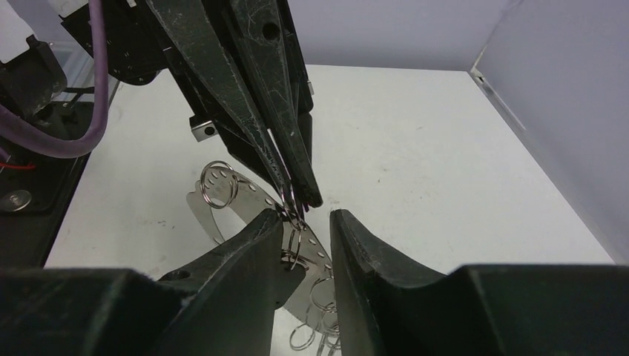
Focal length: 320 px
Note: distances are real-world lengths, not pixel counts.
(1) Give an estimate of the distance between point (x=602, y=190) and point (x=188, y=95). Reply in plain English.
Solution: 24.2 inches or so.
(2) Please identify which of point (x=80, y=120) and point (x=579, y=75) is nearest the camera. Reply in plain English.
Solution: The closer one is point (x=80, y=120).
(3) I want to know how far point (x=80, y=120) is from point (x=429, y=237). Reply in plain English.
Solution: Looks like 20.2 inches.
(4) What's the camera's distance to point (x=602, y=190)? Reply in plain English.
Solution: Looks like 19.6 inches.
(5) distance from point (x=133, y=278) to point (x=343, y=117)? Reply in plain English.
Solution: Looks like 21.4 inches.
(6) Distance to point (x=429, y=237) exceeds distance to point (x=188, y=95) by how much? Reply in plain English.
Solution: By about 9.3 inches.
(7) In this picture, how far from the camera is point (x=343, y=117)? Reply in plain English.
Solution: Roughly 22.1 inches from the viewpoint.
